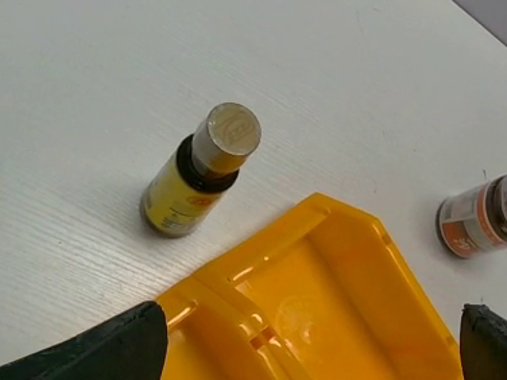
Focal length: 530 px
From the jaws, how far left or right is the yellow label located at (173, 206)?
A) 9.1 cm to the right
B) 9.1 cm to the left

B

After going 6.6 cm forward, am I still short of the yellow label located at (173, 206)?
A) Yes
B) No

A

